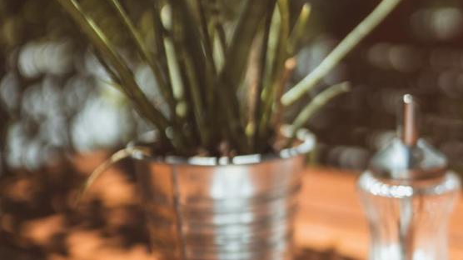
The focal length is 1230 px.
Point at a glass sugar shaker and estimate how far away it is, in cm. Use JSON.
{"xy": [410, 224], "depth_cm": 89.4}
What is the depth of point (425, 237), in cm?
90.0
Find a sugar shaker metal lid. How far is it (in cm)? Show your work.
Position in the image: (408, 151)
Opposite edges: (407, 93), (408, 181)
Apparent size = sqrt((408 - 407)^2 + (181 - 93)^2) = 88 px
Actual size: about 6.3 cm
Distance = focal length * actual size / apparent size = 1230 * 6.3 / 88 = 88.1 cm
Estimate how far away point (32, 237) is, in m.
1.109
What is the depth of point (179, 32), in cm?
88.3
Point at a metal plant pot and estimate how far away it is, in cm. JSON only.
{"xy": [219, 221], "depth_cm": 88.5}
